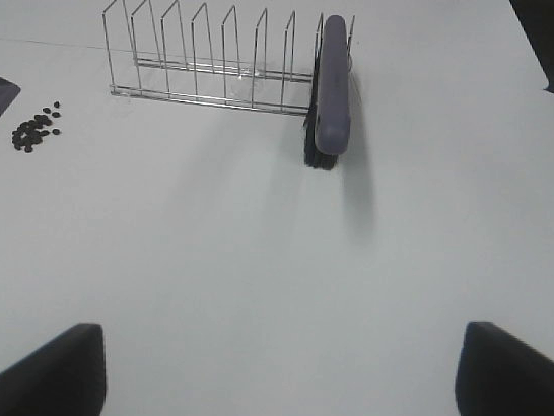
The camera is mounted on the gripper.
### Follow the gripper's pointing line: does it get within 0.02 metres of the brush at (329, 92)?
no

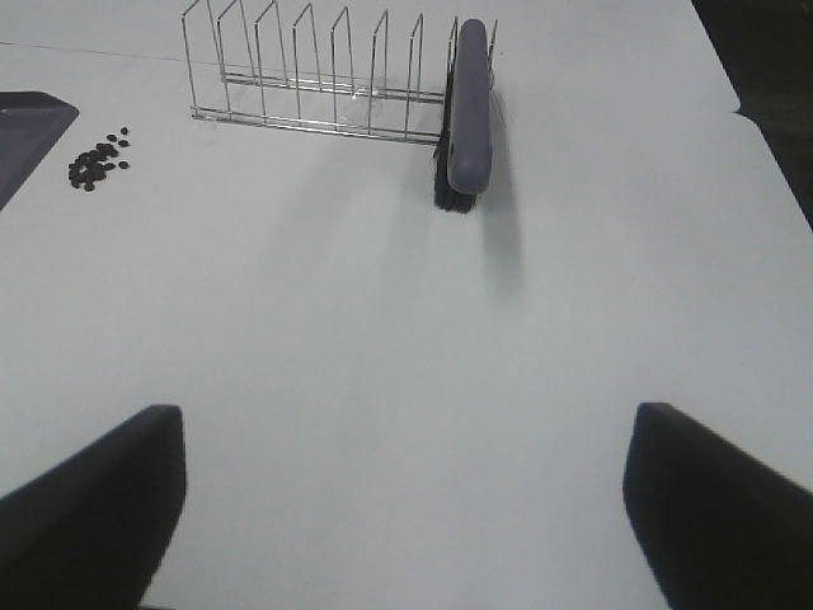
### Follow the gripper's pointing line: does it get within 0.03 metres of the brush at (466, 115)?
no

